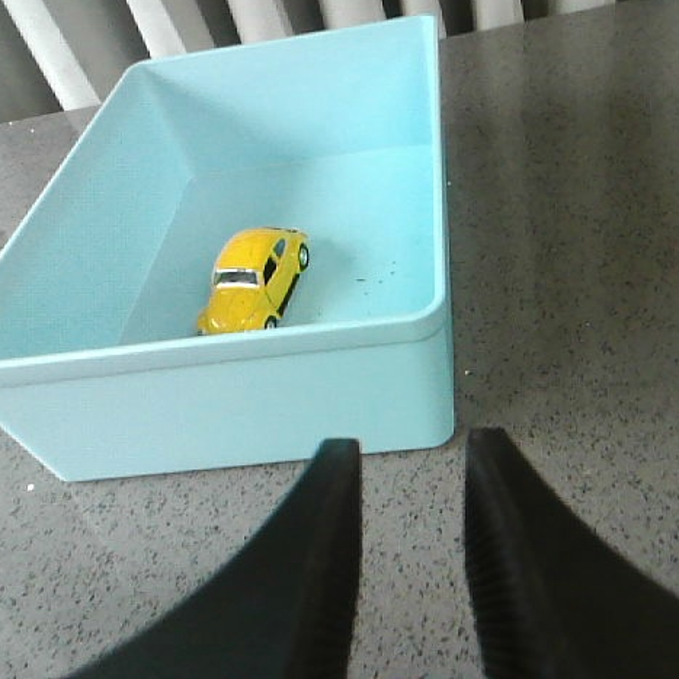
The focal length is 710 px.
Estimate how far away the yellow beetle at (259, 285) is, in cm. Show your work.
Actual size ~ 4.9 cm
Opposite edges: (214, 271), (290, 295)
Size in the image = sqrt((290 - 214)**2 + (295 - 271)**2) = 80 px
Depth = focal length * actual size / size in the image = 710 * 4.9 / 80 = 43.5 cm
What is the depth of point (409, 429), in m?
0.353
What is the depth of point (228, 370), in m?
0.315
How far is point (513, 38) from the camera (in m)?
0.709
